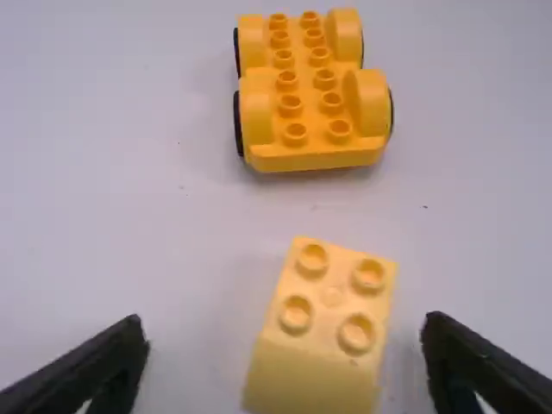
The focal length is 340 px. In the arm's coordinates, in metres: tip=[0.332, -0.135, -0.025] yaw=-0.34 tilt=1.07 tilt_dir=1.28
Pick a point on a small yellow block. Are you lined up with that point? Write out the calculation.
Small yellow block: at (325, 332)
Going straight down, the gripper lands at: (285, 332)
Error right in the image ≈ 0.010 m
Error up in the image ≈ -0.005 m
Image right, in the arm's axes = (cos(yaw), sin(yaw)) = (cos(-0.34), sin(-0.34)) = (0.943, -0.333)
Image up, in the arm's axes = (-sin(yaw), cos(yaw)) = (0.333, 0.943)
Move = error right · image right + error up · image up = 0.010 · (0.943, -0.333) + (-0.005) · (0.333, 0.943) = (0.008, -0.008) m
Target = tip + move = (0.332, -0.135) + (0.008, -0.008) = (0.340, -0.143) m
Distance to move = √(0.008² + (-0.008)²) = 0.011 m
Lined up (within 0.02 m)? 0.011 < 0.02, so yes
